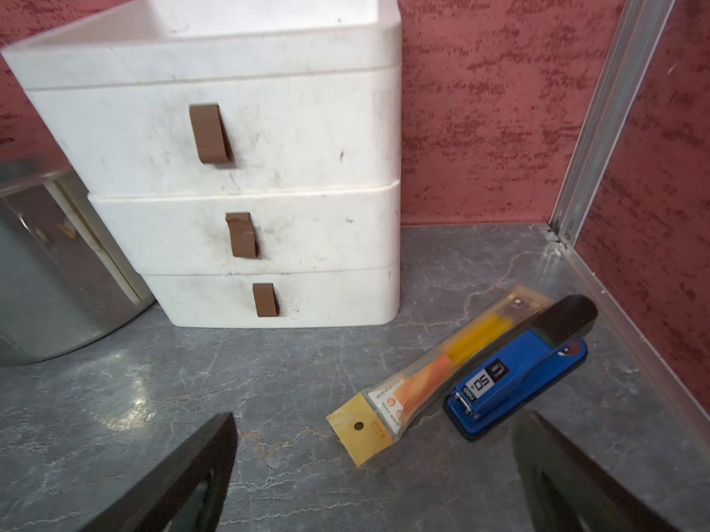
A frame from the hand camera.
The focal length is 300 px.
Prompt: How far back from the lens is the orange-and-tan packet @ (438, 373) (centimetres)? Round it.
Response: 26 centimetres

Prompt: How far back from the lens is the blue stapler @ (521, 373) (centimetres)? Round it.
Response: 23 centimetres

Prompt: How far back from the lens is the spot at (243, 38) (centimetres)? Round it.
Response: 19 centimetres

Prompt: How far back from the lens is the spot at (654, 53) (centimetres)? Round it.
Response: 31 centimetres

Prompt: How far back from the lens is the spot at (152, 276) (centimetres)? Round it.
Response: 31 centimetres

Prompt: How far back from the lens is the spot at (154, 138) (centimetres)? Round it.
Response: 22 centimetres

